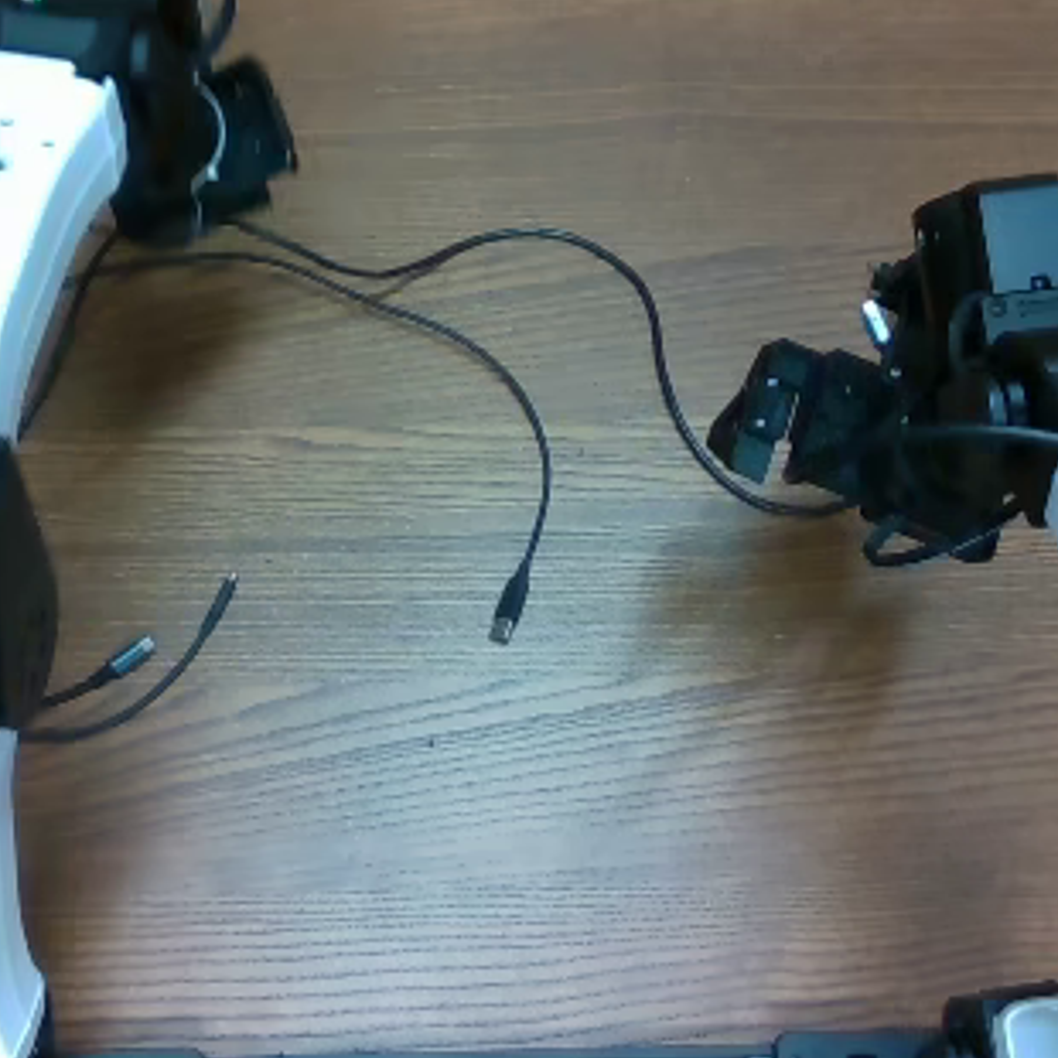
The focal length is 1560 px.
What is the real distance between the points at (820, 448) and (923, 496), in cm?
5.1
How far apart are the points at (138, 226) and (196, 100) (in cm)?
8.7
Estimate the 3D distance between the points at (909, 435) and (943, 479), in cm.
2.5
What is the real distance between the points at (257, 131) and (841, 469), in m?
0.332
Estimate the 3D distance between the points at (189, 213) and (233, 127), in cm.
4.9
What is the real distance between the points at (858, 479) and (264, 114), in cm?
34.2
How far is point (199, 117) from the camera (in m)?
0.747
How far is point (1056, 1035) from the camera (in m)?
0.628
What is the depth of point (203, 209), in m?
0.799
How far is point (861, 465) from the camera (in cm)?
72.1
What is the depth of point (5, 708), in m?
0.541
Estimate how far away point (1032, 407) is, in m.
0.562
